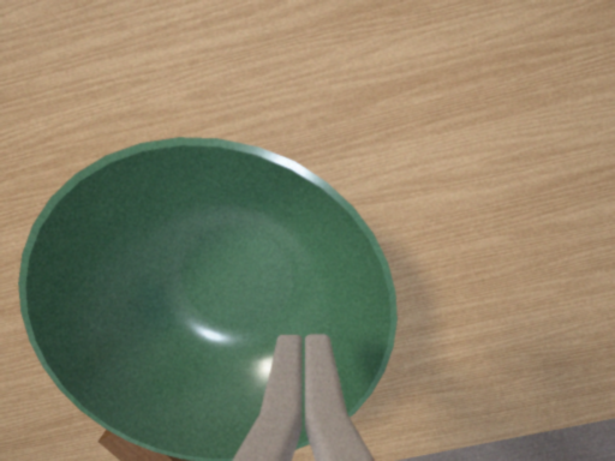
Of the two, the point at (244, 49) and the point at (179, 321), the one nearest the camera is the point at (244, 49).
From the lens, the bowl @ (199, 289) is about 18.3 centimetres away.
From the viewpoint, the point at (561, 257) is farther than the point at (73, 112) by approximately 3.0 centimetres.
Relative to the camera, the point at (221, 390) sits at a depth of 18.0 centimetres.
The z-distance from the camera to the point at (157, 202) is 15.0 centimetres.
In camera coordinates, the point at (601, 171) has a depth of 16.9 centimetres.
A string stretched from the point at (73, 112) to the point at (179, 321) would measure 13.2 centimetres.
